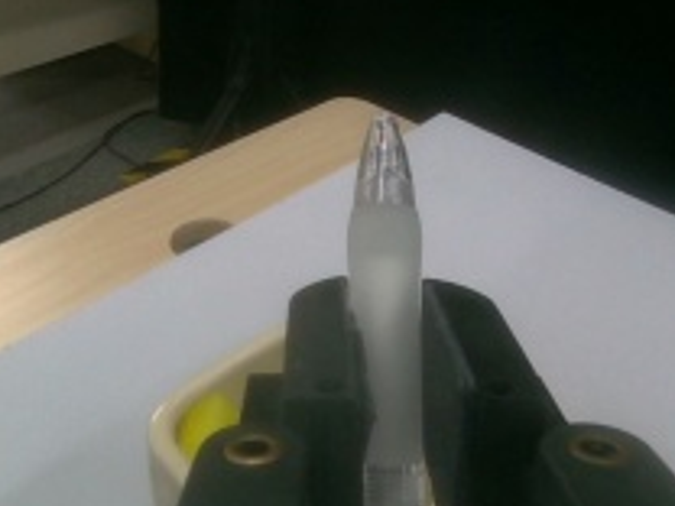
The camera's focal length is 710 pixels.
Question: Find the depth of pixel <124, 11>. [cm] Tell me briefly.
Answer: 168.2 centimetres, roughly.

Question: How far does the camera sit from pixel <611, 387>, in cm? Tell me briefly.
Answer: The camera is 36.9 centimetres from pixel <611, 387>.

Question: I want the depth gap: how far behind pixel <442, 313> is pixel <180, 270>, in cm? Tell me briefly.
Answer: Looks like 31.3 centimetres.

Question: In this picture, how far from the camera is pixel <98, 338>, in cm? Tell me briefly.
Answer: That's 35.4 centimetres.

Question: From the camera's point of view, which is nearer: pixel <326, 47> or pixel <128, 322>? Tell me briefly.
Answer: Pretty sure it's pixel <128, 322>.

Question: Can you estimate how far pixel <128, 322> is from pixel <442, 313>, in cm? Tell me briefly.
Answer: My estimate is 30.3 centimetres.

